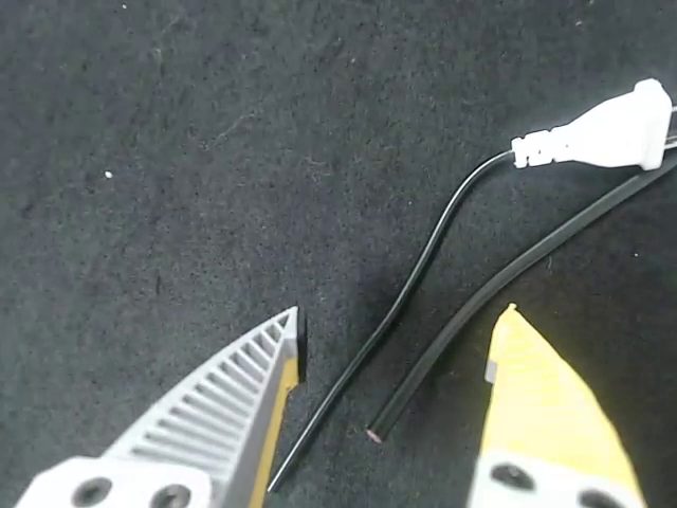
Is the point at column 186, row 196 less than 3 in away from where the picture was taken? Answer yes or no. no
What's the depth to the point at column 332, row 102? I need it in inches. approx. 6.1 in
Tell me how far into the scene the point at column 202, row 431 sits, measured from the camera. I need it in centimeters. approx. 8.5 cm
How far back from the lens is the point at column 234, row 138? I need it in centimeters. approx. 15.8 cm
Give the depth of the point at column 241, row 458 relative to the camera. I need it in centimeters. approx. 8.1 cm
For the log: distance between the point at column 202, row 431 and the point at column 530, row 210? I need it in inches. approx. 4.6 in
